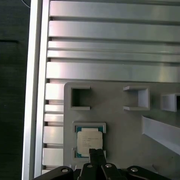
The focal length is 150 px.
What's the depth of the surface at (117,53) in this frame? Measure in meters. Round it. about 0.28 meters
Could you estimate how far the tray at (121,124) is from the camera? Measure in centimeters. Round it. about 27 centimeters
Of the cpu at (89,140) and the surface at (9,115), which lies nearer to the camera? the cpu at (89,140)
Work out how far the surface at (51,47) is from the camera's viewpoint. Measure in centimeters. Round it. about 28 centimeters
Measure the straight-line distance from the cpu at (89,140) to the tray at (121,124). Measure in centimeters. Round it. about 6 centimeters
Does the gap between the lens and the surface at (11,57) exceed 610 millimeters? yep
